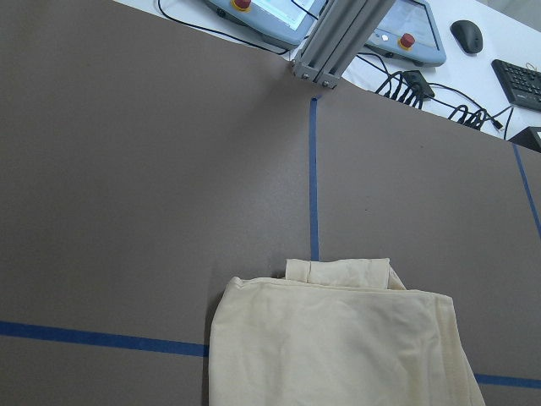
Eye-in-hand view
What's the distance from my viewpoint to point (503, 189)? Measure in cm.

About 61 centimetres

Estimate, in the real 3D scene, the distance from point (161, 87) to point (39, 259). Measure in cm.

About 23 centimetres

In terms of distance to the camera, which is greater: point (150, 192) or point (161, 87)?

Point (161, 87)

Find the difference in distance from the camera, point (459, 355) versus point (39, 259). Measure in cm.

About 10 centimetres

How far is point (107, 84) away from point (459, 355)? Measure in cm.

About 48 centimetres

Find the distance between point (150, 192) and point (462, 370). Measure in cm.

About 37 centimetres

how far away is point (107, 84) from the camera in this shot
Measure in cm.

About 43 centimetres

